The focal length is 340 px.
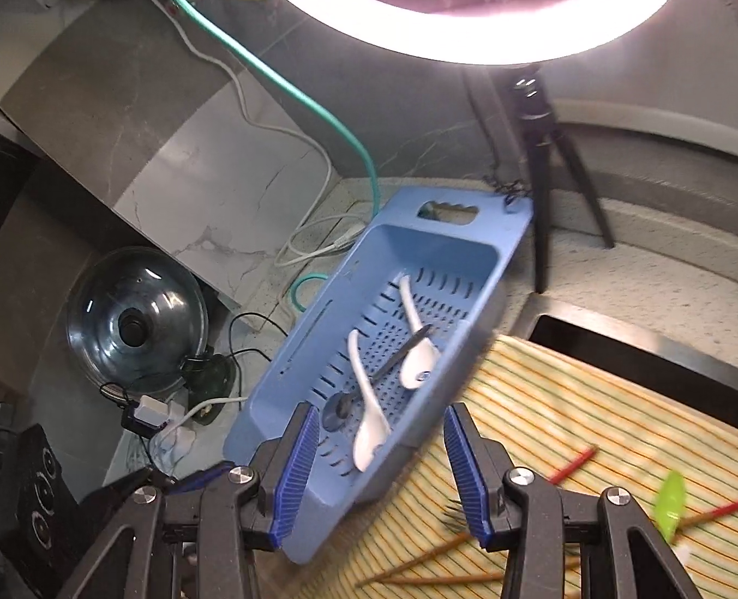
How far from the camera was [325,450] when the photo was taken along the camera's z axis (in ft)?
1.12

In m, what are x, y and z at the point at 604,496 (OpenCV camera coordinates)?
(0.060, 0.049, 0.059)

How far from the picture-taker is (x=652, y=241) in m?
0.25

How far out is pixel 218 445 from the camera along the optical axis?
0.47 meters

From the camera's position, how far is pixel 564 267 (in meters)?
0.32

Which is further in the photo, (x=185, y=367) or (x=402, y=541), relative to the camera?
(x=185, y=367)

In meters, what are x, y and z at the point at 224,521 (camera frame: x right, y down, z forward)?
(-0.033, 0.048, 0.058)

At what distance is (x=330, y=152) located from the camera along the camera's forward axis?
543 millimetres

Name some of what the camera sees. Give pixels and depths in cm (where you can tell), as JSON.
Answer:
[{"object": "striped cloth", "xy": [624, 409], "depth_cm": 18.4}, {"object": "glass pot lid", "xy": [136, 327]}, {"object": "black tripod", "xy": [539, 163], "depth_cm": 22.5}, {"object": "green plastic spoon", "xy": [671, 499]}, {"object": "blue slotted basket", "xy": [292, 349], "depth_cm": 36.1}]

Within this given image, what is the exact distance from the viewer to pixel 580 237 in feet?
1.07

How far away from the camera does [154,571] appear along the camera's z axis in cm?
4.2

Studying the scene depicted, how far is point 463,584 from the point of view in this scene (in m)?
0.18

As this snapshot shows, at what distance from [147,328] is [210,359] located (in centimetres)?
14.0

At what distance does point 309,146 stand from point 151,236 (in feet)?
0.99

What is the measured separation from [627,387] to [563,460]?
73mm

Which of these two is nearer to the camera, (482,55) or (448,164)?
(482,55)

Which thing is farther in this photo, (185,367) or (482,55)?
(185,367)

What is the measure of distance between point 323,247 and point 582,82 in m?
0.48
